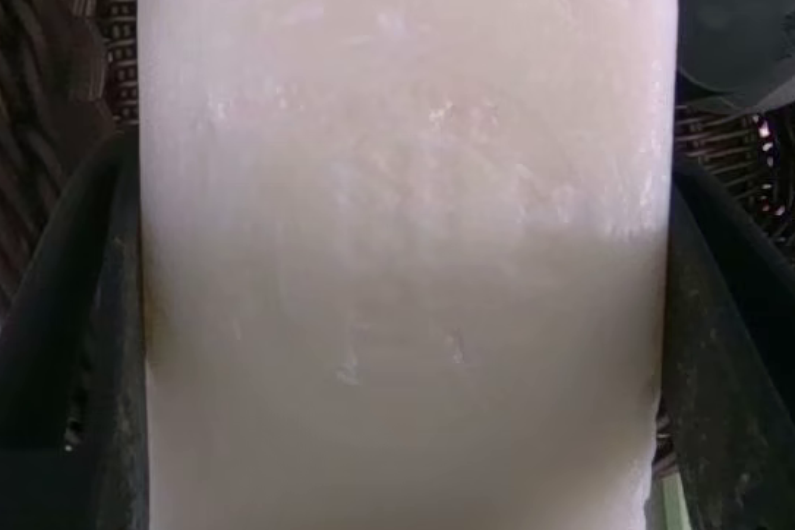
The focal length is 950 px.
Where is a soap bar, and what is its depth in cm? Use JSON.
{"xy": [404, 16], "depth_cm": 10.7}
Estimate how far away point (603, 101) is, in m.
0.109
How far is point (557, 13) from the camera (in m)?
0.108
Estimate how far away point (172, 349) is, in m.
0.113
